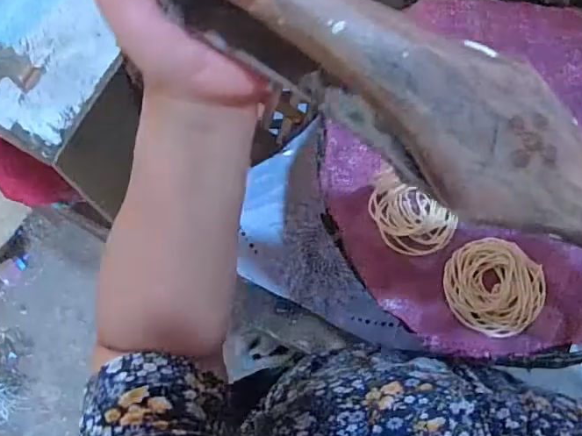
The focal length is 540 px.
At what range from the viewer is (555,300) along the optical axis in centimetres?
38.4

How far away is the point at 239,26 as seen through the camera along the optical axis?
8.56 inches

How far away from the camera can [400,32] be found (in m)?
0.187

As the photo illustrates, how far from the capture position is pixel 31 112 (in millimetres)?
435

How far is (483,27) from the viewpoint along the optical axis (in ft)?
1.529

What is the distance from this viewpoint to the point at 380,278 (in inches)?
15.57

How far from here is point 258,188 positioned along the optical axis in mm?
656

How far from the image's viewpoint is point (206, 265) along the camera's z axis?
29.3 centimetres

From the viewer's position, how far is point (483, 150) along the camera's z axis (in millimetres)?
190
